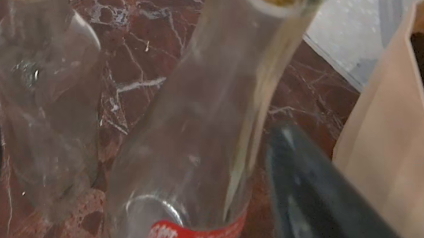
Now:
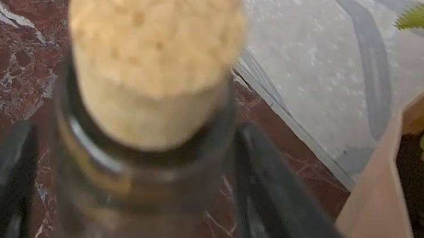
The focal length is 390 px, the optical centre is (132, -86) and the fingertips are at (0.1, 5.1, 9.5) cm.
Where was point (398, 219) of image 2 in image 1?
[413, 85]
